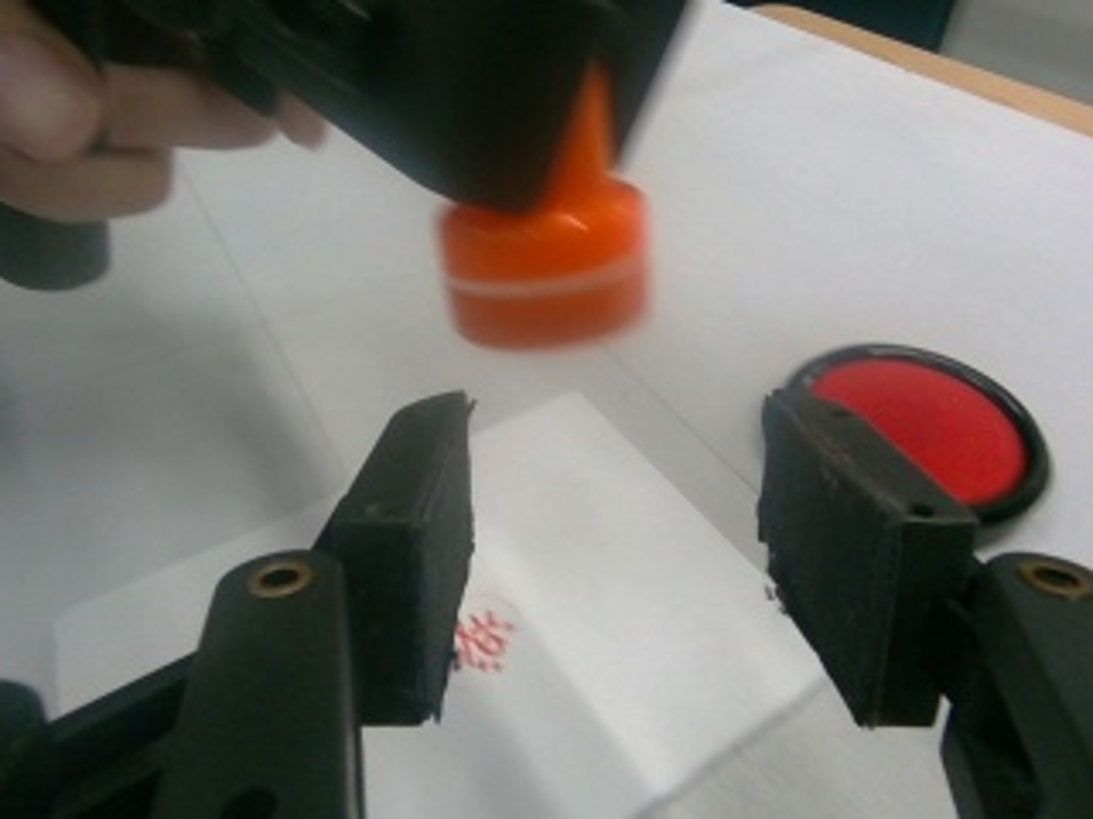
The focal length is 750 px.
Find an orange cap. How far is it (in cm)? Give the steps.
Pixel: (544, 267)
Edge pixels: (444, 249), (638, 191)
Apparent size = √((638 - 444)² + (249 - 191)²) = 202 px
Actual size ≈ 2.4 cm
Depth = focal length × actual size / apparent size = 750 × 2.4 / 202 = 8.9 cm
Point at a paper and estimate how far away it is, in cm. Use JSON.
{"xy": [637, 656], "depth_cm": 16.3}
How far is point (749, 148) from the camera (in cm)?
35.1
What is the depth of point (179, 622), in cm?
17.0
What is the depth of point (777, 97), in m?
0.397
